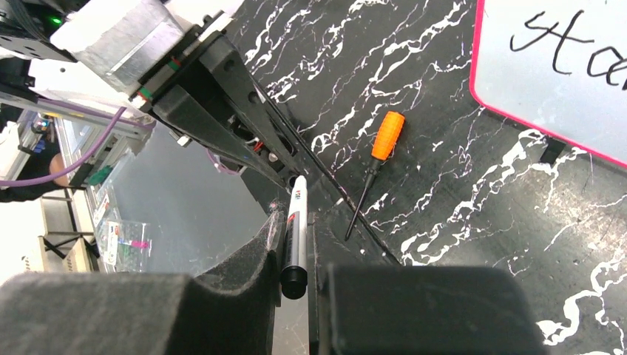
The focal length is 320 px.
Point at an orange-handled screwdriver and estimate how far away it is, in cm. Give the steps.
Pixel: (390, 127)
Endpoints: (344, 238), (397, 112)
Size in the image = √((397 − 344)² + (238 − 112)²) = 137 px
Actual size ≈ 18.3 cm
Distance = focal length × actual size / size in the image = 320 × 18.3 / 137 = 42.7 cm
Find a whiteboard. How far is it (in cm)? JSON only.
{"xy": [549, 70], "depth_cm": 26.7}
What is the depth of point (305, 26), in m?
0.548
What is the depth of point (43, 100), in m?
0.589
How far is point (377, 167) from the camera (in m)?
0.426
